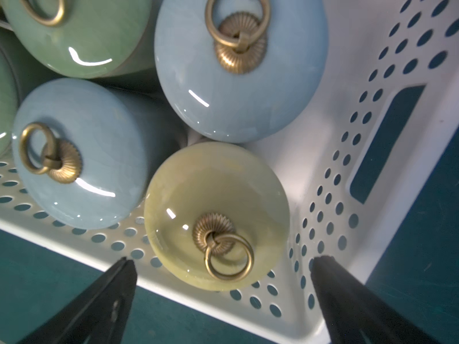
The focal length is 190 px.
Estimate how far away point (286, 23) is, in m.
0.077
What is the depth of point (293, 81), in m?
0.085
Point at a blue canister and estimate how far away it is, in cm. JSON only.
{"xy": [76, 154], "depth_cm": 9.4}
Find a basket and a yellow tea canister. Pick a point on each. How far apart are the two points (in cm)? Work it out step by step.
Basket: at (377, 220), depth ≈ 11.2 cm
Yellow tea canister: at (213, 190), depth ≈ 9.6 cm
Gap in the image plane ≈ 9.6 cm
Depth gap = 11.2 - 9.6 = 1.6 cm
Distance = √(gap in the image plane² + depth gap²) = √(9.6² + 1.6²) = 9.7 cm
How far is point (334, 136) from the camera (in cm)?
17.3
